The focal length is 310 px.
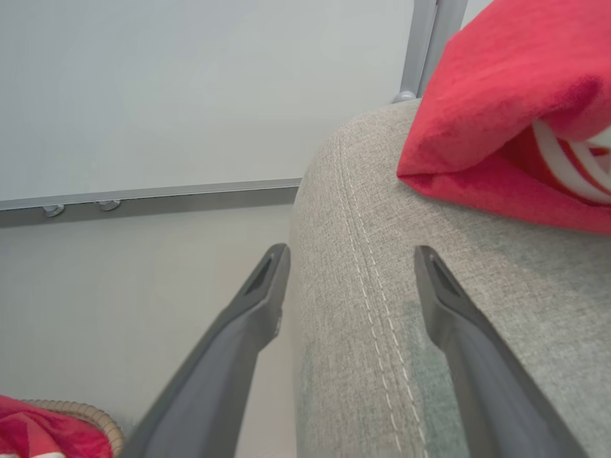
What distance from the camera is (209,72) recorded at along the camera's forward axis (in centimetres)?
45.3

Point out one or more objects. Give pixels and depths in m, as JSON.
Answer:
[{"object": "striped garment", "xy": [505, 83], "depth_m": 0.089}]

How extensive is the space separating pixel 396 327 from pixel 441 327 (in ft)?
0.14

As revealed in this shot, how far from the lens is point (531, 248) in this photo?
0.12 m

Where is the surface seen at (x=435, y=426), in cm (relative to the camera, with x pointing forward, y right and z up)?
(9.5, 4.1, -6.4)

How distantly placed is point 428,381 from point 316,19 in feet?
1.49

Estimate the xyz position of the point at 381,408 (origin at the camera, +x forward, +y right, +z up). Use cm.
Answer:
(10.9, 2.7, -6.5)

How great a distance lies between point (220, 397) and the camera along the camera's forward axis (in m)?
0.06

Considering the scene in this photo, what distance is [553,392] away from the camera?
3.35 inches

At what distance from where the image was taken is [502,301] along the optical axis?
10.7cm

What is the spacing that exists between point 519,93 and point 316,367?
0.14 meters

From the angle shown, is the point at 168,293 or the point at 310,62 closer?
the point at 310,62

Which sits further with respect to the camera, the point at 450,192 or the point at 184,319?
the point at 184,319

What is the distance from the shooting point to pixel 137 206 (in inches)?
26.42

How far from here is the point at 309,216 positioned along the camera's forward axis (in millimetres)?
210

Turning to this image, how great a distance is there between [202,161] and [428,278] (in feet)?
1.74

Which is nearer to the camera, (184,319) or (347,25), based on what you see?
(347,25)

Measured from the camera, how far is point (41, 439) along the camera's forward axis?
0.24 m
